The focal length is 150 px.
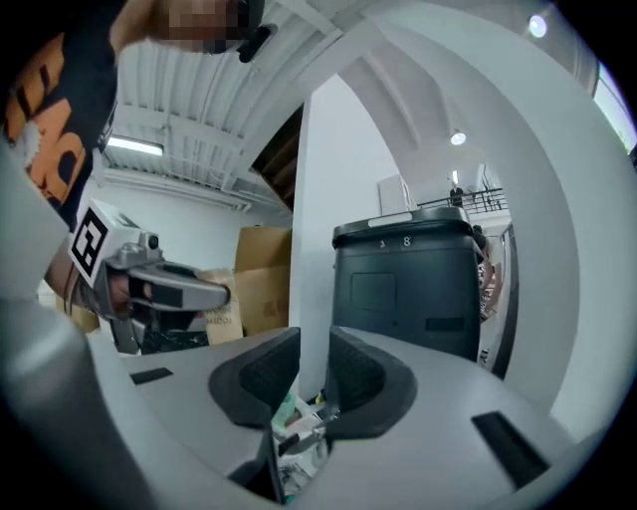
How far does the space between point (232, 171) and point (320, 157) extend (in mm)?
1891

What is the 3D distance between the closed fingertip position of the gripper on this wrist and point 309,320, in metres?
0.69

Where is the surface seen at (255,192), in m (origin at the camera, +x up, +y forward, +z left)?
(1.246, 2.904, 1.297)

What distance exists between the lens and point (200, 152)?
175.5cm

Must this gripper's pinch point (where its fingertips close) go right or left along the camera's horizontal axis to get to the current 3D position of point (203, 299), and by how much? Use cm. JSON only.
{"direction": "left", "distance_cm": 10.7}

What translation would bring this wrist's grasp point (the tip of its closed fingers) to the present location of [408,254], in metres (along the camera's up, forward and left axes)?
(0.044, 0.321, -0.296)

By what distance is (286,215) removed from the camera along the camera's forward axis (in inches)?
160.45

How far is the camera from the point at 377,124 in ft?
10.73

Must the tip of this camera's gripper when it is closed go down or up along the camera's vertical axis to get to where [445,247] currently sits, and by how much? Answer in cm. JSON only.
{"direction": "up", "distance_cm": 6.6}

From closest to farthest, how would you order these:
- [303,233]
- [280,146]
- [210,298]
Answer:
[210,298]
[303,233]
[280,146]

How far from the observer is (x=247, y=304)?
2.446 ft

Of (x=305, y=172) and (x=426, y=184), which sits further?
(x=426, y=184)

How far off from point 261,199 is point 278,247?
2.69 metres

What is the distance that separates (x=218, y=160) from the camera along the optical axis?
2015 millimetres

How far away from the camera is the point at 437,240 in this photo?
37.9 centimetres

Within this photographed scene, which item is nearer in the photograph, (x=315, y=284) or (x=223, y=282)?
(x=223, y=282)

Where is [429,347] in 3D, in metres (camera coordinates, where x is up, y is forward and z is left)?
(-0.286, 0.339, -0.337)

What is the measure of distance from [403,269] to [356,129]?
68.78 inches

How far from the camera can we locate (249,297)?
0.76 metres

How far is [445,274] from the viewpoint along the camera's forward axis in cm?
35.7

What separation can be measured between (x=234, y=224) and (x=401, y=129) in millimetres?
5258

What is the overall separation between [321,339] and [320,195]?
0.84 m

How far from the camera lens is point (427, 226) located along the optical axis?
37.7 centimetres

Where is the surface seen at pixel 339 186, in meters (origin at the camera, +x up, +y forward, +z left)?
(0.471, 1.025, -0.167)

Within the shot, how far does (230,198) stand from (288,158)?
67.67 inches

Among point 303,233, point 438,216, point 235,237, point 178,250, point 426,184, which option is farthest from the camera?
point 426,184

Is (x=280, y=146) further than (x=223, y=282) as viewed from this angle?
Yes
